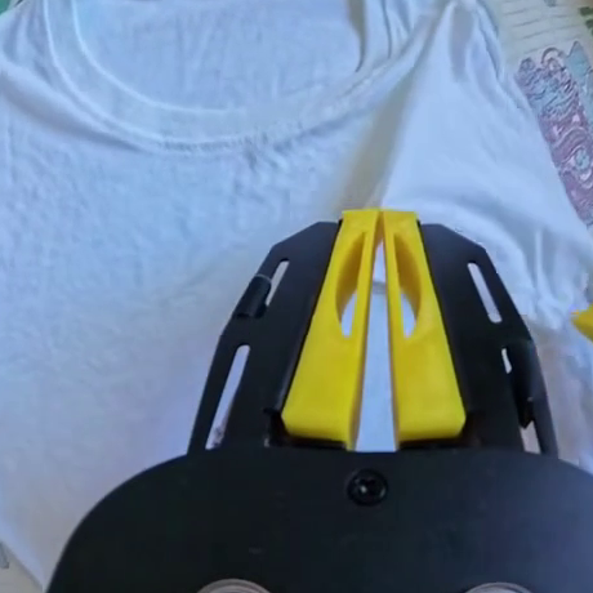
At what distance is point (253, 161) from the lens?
0.19 meters

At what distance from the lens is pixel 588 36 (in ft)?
0.77

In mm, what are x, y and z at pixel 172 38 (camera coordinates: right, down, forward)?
(-81, -141, 170)

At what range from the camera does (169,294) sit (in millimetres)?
191

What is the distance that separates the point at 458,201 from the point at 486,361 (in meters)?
0.18

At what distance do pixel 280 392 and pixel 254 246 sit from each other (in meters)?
0.13

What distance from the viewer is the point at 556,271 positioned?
240 millimetres

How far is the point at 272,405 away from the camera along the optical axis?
0.07 meters

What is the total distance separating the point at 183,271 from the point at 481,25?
28.7cm

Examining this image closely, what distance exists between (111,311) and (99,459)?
0.09 metres

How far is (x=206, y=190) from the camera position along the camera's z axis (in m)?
0.19

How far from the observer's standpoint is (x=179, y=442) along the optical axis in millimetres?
202

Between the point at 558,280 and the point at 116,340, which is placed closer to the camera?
the point at 116,340

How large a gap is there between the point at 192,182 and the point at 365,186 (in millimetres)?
99

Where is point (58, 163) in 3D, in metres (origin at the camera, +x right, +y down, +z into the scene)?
(-0.134, -0.062, 0.170)

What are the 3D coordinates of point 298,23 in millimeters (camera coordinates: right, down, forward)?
(-6, -165, 182)

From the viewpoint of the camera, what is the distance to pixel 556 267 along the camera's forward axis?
0.24m

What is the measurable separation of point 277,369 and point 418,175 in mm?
177

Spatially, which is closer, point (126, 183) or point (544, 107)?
point (126, 183)

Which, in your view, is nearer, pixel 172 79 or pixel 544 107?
pixel 172 79

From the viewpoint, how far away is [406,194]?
0.21 metres
